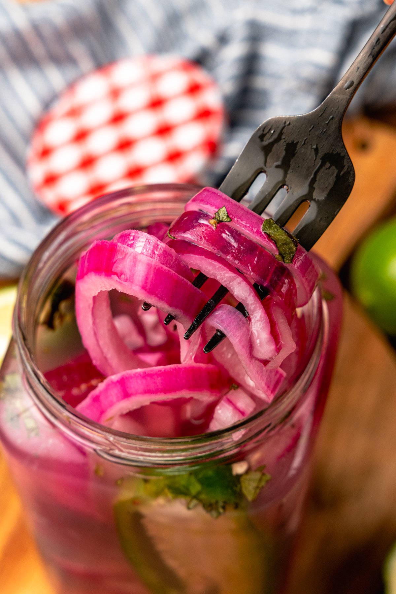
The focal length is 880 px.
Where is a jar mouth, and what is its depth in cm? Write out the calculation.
Location: (101, 433)
Opposite edges: (49, 234), (239, 448)
Size in pixels = √((239 - 49)² + (448 - 234)²) = 286 px
True size ≈ 6.5 cm
Depth = focal length × true size / size in pixels = 880 × 6.5 / 286 = 20.0 cm
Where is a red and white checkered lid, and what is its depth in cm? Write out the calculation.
Location: (126, 130)
Opposite edges: (28, 175), (219, 91)
Size in pixels = √((219 - 28)² + (175 - 91)²) = 209 px
True size ≈ 9.2 cm
Depth = focal length × true size / size in pixels = 880 × 9.2 / 209 = 38.7 cm
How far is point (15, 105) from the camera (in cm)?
39.8
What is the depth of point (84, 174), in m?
0.38
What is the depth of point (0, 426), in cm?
21.2
